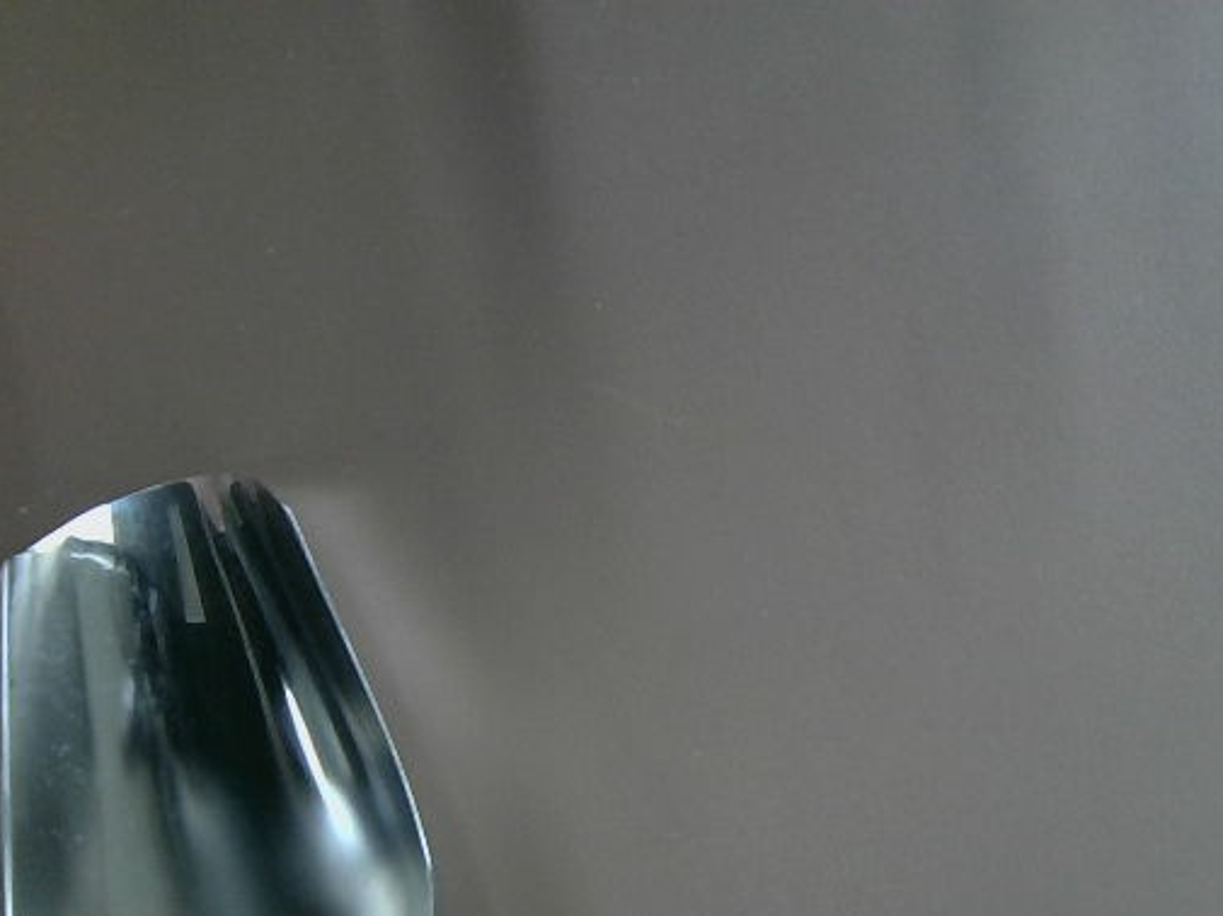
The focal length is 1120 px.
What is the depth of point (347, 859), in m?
0.261
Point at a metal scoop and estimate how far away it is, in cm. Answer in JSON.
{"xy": [199, 849], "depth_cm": 26.0}
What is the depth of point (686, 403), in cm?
27.7
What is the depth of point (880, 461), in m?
0.279
